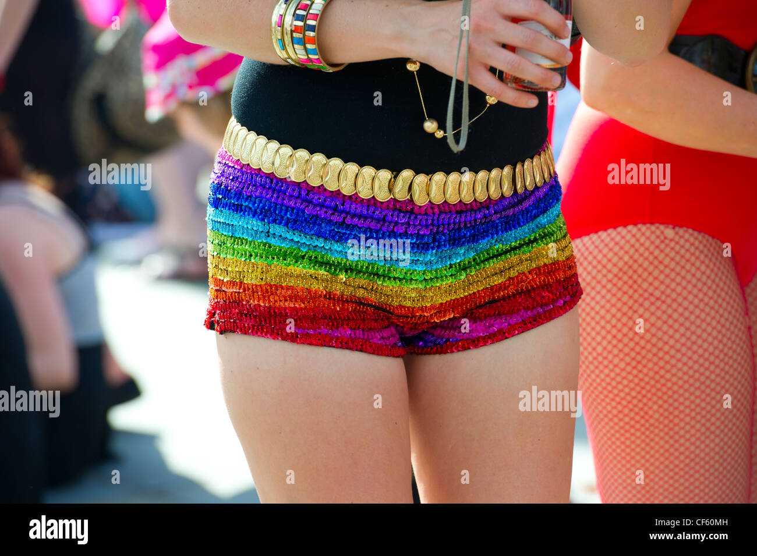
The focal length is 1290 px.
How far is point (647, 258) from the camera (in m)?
1.500
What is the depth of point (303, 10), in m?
1.129
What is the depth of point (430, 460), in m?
1.335
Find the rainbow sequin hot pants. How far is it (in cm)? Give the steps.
Position in the image: (384, 257)
Opposite edges: (208, 248), (575, 269)
Size in pixels = sqrt((575 - 208)**2 + (269 - 248)**2) = 368 px
Real size ~ 35.0 cm
Depth = focal length * real size / size in pixels = 1290 * 35.0 / 368 = 122.7 cm
